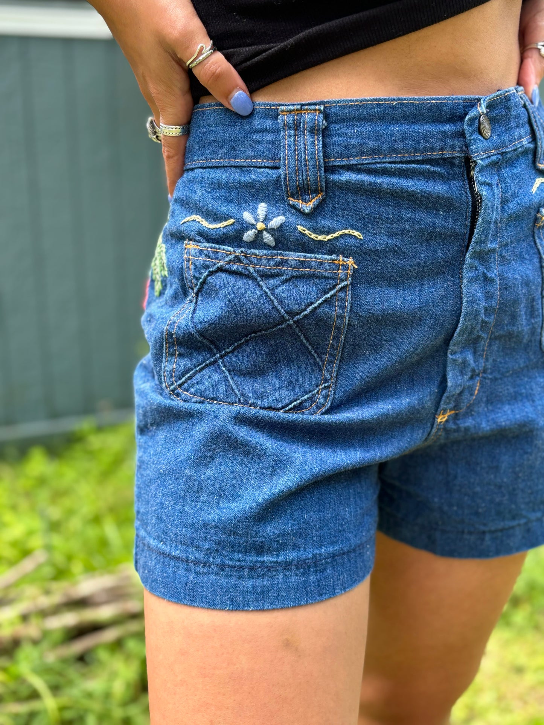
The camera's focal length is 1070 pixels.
the cuffed hem at (249, 580) depth (from camera) - 838 mm.
the belt loop at (302, 156) depth (from camera) - 838 mm.
the spot at (412, 46) depth (from camera) - 861 mm.
the spot at (390, 515) depth (from camera) - 1073 mm.
